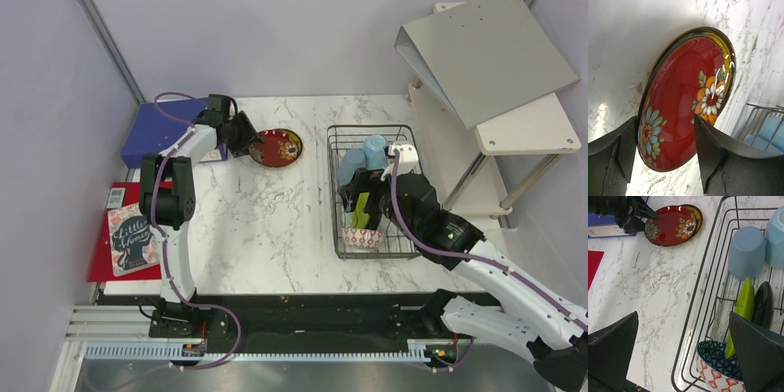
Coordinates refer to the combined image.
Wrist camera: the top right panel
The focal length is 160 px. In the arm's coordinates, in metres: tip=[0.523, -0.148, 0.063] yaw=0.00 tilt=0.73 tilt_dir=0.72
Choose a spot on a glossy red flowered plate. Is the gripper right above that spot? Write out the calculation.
Glossy red flowered plate: pixel (685, 94)
Spot straight below the gripper: (654, 109)
Gap right in the picture ≈ 0.049 m
Gap up in the picture ≈ 0.003 m
Picture right, in the arm's axes = (cos(yaw), sin(yaw)) = (cos(0.00), sin(0.00)) = (1.000, 0.000)
Picture up, in the arm's axes = (-sin(yaw), cos(yaw)) = (0.000, 1.000)
Move = gap right × picture right + gap up × picture up = 0.049 × (1.000, 0.000) + 0.003 × (0.000, 1.000) = (0.049, 0.003) m
Target = tip + move = (0.523, -0.148) + (0.049, 0.003) = (0.572, -0.145) m
Distance to move = √(0.049² + 0.003²) = 0.049 m
Lined up (within 0.02 m)? 0.049 ≥ 0.02, so no
